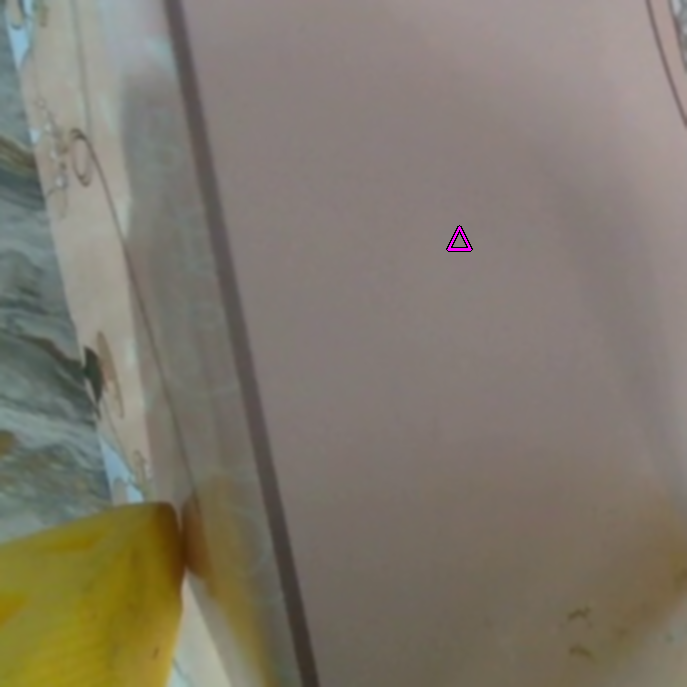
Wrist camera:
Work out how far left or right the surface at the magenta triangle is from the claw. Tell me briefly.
Close to 0.002 metres to the right.

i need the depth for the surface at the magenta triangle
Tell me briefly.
0.080 metres.

